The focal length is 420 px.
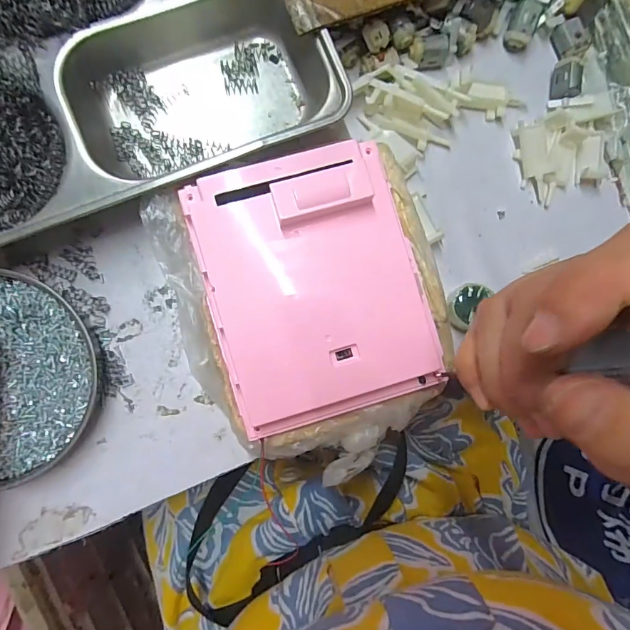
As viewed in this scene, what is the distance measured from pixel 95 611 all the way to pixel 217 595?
506 millimetres

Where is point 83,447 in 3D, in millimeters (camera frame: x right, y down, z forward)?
(-158, 90, 287)

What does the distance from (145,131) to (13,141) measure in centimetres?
7.8

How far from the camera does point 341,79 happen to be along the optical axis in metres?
0.270

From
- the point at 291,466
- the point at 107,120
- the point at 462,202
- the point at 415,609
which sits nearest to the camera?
the point at 415,609

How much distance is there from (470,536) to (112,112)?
38.3cm

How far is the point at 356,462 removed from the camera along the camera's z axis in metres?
0.274

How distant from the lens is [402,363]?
254mm

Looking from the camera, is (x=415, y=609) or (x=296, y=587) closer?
(x=415, y=609)

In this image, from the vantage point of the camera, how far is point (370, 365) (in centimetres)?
25.4

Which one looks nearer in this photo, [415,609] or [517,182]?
[415,609]

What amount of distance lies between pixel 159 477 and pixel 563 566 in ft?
1.031

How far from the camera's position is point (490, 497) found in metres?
0.366

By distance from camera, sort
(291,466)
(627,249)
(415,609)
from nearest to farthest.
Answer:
(627,249), (415,609), (291,466)

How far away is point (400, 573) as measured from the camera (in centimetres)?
26.4

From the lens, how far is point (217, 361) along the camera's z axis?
10.28 inches

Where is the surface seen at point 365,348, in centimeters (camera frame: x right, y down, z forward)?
(3.1, 2.0, 25.4)

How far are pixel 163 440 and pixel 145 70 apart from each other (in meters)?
0.256

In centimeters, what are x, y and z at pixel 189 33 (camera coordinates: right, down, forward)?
(-8.8, -19.6, 29.5)

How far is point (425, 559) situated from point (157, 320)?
0.789 feet

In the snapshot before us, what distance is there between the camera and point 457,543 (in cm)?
28.8

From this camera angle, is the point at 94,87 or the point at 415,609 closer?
the point at 415,609

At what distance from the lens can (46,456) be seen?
0.274m
